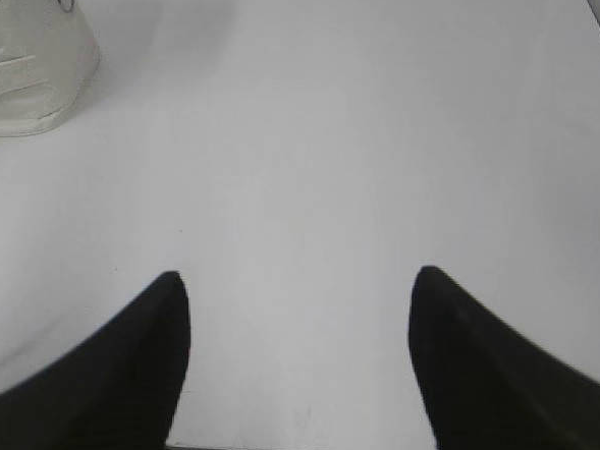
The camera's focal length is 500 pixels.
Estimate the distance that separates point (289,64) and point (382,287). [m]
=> 0.261 m.
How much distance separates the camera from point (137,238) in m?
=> 0.396 m.
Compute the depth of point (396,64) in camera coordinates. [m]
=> 0.497 m.
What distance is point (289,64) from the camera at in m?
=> 0.503 m.
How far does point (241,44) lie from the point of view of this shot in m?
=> 0.524 m.
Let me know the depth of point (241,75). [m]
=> 0.497 m.
